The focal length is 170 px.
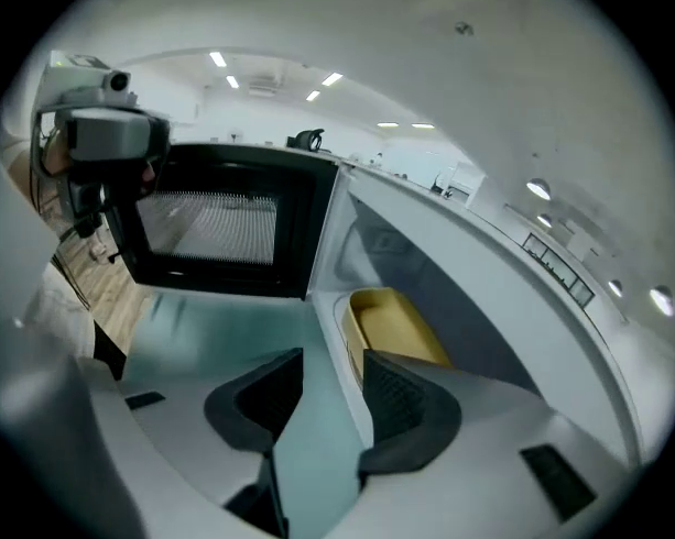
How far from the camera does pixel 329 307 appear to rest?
0.893 ft

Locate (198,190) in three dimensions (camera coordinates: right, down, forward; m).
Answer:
(-0.171, -0.097, 0.158)

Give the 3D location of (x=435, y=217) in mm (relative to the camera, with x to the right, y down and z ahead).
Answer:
(53, -28, 81)

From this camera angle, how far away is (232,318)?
0.798ft

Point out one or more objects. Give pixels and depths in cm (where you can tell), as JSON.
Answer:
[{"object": "container", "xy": [394, 325]}, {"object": "dark-windowed door", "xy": [216, 226], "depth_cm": 19.7}]

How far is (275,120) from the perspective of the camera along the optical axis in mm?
4182

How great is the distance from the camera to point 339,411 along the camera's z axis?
19.3 centimetres

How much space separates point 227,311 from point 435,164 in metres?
5.80

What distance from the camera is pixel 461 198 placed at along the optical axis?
397.1cm

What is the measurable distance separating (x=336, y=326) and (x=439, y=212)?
0.22 meters

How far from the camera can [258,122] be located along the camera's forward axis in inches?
156.43

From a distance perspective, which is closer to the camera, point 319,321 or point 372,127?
point 319,321

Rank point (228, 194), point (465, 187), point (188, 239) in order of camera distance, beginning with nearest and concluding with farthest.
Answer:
point (228, 194), point (188, 239), point (465, 187)

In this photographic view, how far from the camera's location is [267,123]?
13.635 ft

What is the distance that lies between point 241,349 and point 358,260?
0.23 metres

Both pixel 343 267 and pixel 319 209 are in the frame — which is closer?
pixel 319 209

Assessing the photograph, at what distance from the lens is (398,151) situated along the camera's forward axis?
15.753 feet

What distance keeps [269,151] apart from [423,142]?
19.928 feet
